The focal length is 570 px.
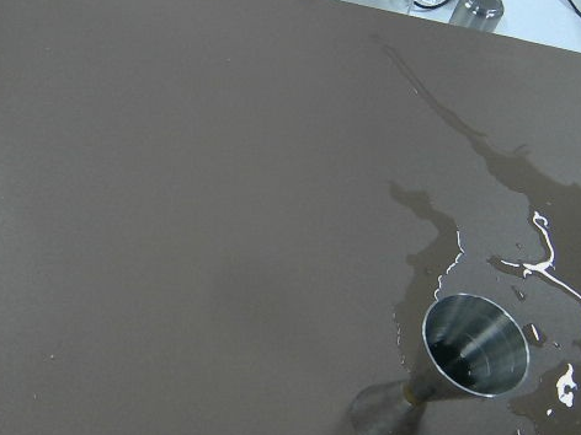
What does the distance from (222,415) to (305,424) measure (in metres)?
0.049

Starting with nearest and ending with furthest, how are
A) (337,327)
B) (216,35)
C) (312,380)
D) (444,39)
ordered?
1. (312,380)
2. (337,327)
3. (216,35)
4. (444,39)

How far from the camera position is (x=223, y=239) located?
0.392m

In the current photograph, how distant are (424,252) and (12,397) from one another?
282 mm

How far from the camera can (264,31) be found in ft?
1.742

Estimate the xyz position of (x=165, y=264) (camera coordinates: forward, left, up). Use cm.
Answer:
(37.2, 8.2, -3.1)

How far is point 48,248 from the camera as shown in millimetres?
362

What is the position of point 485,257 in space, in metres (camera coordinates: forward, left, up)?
(0.426, -0.142, -0.029)

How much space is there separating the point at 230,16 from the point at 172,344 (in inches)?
12.93

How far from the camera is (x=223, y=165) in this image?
1.410ft

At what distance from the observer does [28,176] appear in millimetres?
391

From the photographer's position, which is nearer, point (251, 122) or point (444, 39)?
point (251, 122)

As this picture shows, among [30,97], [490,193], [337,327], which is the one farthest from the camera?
[490,193]

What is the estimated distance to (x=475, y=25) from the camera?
0.725 metres

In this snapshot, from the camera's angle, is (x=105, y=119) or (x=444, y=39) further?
(x=444, y=39)

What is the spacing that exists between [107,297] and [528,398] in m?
0.271

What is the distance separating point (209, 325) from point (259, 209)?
9.8cm

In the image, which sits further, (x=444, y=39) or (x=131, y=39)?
(x=444, y=39)

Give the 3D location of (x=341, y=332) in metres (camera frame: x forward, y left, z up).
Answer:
(0.368, -0.033, -0.074)

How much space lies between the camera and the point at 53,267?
0.355 meters

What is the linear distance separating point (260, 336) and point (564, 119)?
1.187ft

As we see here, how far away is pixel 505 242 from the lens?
0.437 m

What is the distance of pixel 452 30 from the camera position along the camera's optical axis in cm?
58.6
